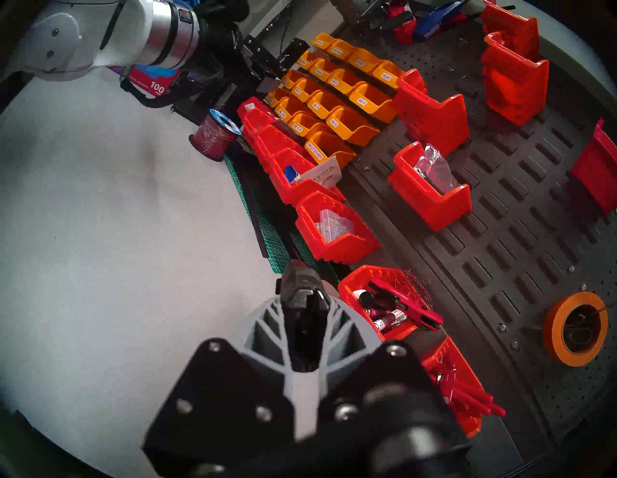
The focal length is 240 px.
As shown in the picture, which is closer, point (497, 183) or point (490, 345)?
point (490, 345)

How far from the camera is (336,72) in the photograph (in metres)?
0.561

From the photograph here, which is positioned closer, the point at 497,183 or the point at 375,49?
the point at 497,183

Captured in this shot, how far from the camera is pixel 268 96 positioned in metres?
0.708

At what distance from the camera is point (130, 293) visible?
0.212 m

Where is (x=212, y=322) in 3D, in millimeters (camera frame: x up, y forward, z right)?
(-99, 260, -105)

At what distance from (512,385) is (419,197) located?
35.6cm

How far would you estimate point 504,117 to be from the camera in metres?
0.381

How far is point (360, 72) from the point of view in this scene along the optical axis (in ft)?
1.830

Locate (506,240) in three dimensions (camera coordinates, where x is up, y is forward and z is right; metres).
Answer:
(-0.005, 0.356, 0.346)

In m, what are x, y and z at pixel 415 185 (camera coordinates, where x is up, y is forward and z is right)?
(0.072, 0.316, 0.154)

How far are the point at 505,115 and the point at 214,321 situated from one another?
23.20 inches

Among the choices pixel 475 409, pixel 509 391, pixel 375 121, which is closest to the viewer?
pixel 475 409

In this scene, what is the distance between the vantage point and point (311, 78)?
666 millimetres

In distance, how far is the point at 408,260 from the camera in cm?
45.6

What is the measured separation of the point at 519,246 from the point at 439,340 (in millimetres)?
208

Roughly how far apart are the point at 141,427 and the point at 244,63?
389 mm

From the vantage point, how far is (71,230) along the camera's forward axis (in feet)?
0.650

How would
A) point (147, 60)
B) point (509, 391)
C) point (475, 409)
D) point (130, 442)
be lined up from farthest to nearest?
point (509, 391), point (475, 409), point (147, 60), point (130, 442)

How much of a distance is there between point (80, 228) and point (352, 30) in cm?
89.1

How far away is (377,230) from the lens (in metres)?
0.508

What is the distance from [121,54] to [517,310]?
2.016 ft

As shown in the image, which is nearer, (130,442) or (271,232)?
(130,442)
